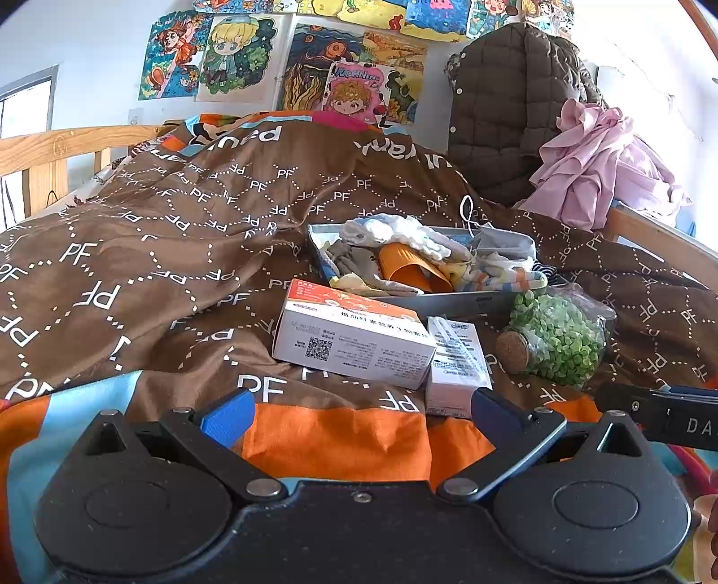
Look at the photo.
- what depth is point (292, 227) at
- Approx. 21.7 in
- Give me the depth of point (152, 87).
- Approx. 34.1 in
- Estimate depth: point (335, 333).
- Approx. 10.1 in
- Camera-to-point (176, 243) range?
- Approx. 12.2 in
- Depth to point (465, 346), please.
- Approx. 12.2 in
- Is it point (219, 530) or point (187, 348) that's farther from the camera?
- Point (187, 348)
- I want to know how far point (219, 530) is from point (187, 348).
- Approx. 7.8 in
